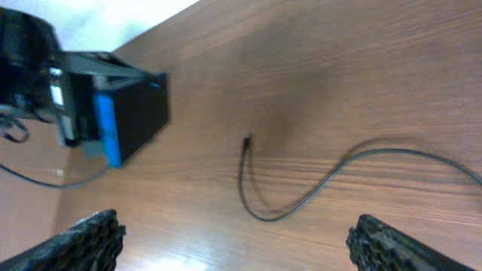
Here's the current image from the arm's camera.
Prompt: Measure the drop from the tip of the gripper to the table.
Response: The drop is 24.1 cm.

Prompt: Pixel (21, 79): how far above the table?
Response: It's 27.0 cm up.

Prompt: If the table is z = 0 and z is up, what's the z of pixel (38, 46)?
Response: Its height is 26.4 cm.

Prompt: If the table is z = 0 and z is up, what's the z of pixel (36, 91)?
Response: Its height is 25.7 cm.

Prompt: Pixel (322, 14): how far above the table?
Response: It's 0.0 cm up.

